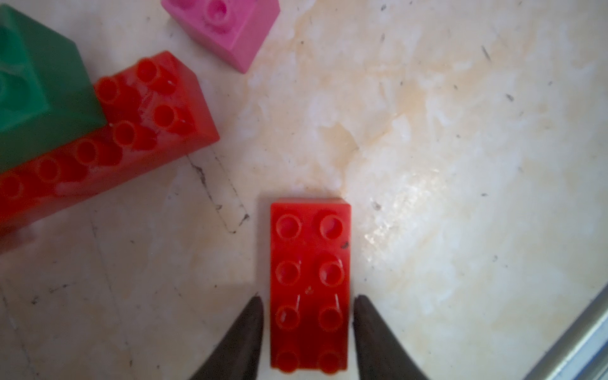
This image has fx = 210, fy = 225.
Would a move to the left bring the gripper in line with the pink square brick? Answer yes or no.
yes
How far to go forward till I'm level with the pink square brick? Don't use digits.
three centimetres
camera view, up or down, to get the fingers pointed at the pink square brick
up
